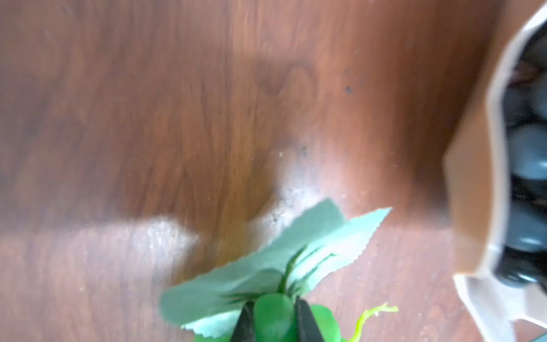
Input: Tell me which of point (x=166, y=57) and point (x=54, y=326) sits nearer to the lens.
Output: point (x=166, y=57)
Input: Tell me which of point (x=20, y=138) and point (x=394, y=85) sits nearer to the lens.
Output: point (x=20, y=138)
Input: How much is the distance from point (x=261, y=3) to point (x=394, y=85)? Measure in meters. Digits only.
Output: 0.077
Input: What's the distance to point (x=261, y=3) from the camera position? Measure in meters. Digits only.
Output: 0.098
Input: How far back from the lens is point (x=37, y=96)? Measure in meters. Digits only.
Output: 0.085
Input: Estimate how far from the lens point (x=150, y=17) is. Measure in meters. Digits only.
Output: 0.087
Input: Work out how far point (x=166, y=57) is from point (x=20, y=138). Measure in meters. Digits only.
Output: 0.052
